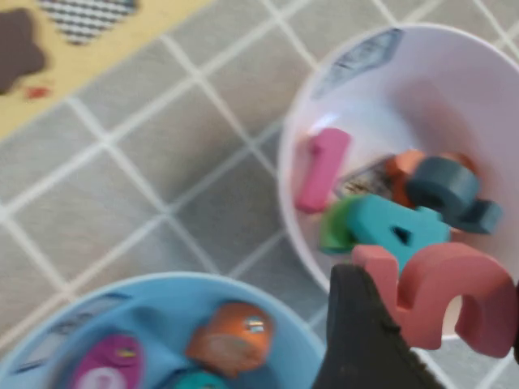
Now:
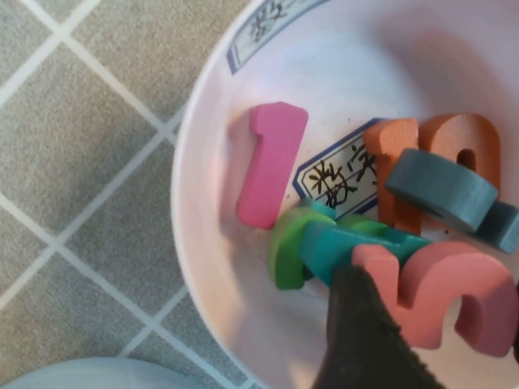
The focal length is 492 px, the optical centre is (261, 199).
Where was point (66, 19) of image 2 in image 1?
[201, 68]
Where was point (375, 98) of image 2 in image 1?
[394, 144]
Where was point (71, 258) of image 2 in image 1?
[175, 224]
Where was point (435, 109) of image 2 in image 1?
[434, 156]
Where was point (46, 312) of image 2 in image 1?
[150, 262]
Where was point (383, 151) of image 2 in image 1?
[399, 169]
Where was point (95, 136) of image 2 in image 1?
[205, 142]
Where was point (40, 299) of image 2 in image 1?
[147, 251]
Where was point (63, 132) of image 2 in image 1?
[185, 136]
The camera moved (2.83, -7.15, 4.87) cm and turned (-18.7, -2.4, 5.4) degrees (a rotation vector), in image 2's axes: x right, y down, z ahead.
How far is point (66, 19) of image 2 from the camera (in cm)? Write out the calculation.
Match in image 1: (201, 68)
Lens distortion: small
With the camera's turn undone = (201, 68) rotated by (18.7, 2.4, -5.4) degrees = (192, -120)
Parallax in y = -120 − 19 = -139 px
Pixels from centre = -120 − 199 = -319 px
Depth = (focal length × move down − pixels from centre × move ahead) / parallax = (492 × (-7.15) − (-319) × 4.87) / (-139) = (-3517.8 − (-1553.53)) / (-139) = -1964.27 / (-139) = 14.1 cm
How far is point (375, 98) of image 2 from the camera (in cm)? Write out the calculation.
Match in image 1: (394, 144)
Lens distortion: small
With the camera's turn undone = (394, 144) rotated by (18.7, 2.4, -5.4) degrees = (417, -49)
Parallax in y = -49 − 98 = -147 px
Pixels from centre = -49 − 199 = -248 px
Depth = (focal length × move down − pixels from centre × move ahead) / parallax = (492 × (-7.15) − (-248) × 4.87) / (-147) = (-3517.8 − (-1207.76)) / (-147) = -2310.04 / (-147) = 15.7 cm
